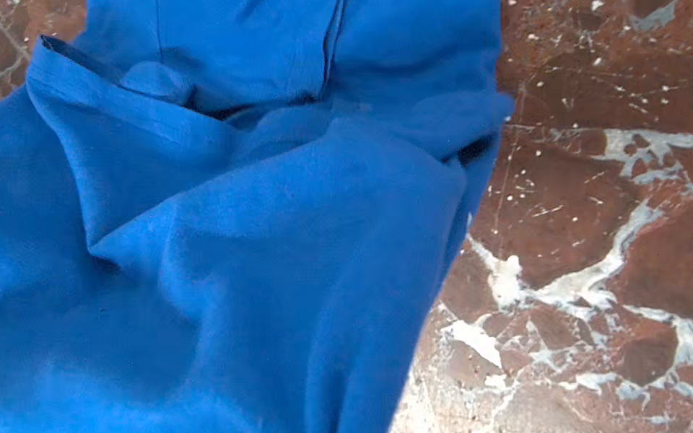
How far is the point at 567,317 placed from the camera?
237 mm

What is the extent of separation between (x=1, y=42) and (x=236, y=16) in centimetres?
21.0

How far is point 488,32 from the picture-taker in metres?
0.240

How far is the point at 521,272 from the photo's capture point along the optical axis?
24.3 centimetres

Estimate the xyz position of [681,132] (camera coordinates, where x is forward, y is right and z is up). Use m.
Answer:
(0.220, 0.147, 0.035)

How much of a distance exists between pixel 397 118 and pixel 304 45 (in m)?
0.068

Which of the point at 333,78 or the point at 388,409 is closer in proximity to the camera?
the point at 388,409

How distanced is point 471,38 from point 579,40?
49mm

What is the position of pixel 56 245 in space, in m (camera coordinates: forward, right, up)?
(0.209, -0.128, -0.011)

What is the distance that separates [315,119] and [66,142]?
0.125 metres

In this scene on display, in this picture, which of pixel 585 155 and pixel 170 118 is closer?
pixel 585 155

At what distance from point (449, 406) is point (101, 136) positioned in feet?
0.727

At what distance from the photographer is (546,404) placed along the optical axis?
0.242 meters

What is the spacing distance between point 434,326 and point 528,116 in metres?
0.109

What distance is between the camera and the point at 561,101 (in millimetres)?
234

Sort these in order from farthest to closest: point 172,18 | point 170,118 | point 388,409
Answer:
point 172,18 → point 170,118 → point 388,409

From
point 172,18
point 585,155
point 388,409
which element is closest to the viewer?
point 388,409

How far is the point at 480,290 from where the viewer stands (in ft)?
0.816

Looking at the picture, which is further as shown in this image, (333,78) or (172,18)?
(172,18)

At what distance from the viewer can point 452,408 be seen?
25.5cm

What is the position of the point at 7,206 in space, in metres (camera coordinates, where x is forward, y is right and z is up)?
(0.212, -0.152, 0.004)

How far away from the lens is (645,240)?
0.226 m

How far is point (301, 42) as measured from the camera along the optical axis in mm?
259
